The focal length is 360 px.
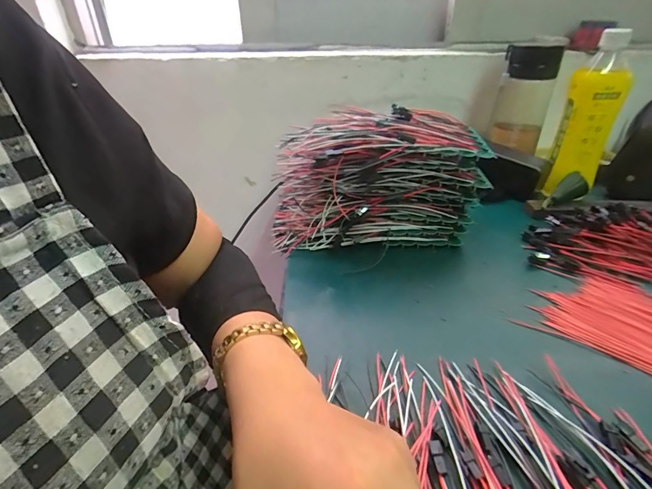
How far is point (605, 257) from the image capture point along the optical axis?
39.2cm

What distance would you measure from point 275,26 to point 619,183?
632 millimetres

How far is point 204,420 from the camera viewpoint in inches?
10.82

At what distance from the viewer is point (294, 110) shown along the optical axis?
0.639 m

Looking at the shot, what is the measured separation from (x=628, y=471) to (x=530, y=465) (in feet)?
0.176

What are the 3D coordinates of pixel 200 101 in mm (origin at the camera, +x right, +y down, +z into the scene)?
(-220, -251, 636)

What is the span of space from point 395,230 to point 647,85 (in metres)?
0.444

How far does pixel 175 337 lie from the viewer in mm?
148

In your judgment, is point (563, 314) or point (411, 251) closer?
point (563, 314)

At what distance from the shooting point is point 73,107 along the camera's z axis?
16.6 cm

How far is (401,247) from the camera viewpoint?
43.3 cm

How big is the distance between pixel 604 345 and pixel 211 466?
325 millimetres

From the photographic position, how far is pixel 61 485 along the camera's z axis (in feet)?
0.358

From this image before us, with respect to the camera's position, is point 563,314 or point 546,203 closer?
point 563,314

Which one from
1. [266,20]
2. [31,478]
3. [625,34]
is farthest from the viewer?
[266,20]

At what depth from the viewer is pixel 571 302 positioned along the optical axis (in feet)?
1.116

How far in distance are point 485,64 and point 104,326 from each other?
0.613m

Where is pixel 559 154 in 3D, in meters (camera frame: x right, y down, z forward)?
(0.336, -0.130, 0.521)

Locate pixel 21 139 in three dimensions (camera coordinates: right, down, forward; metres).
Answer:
(-0.119, -0.041, 0.142)

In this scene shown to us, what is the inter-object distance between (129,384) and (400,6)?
2.426 feet

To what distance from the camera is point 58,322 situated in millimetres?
124

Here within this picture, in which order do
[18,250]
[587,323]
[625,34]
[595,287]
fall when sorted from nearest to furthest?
[18,250] < [587,323] < [595,287] < [625,34]

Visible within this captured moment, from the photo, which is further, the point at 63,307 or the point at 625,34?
the point at 625,34
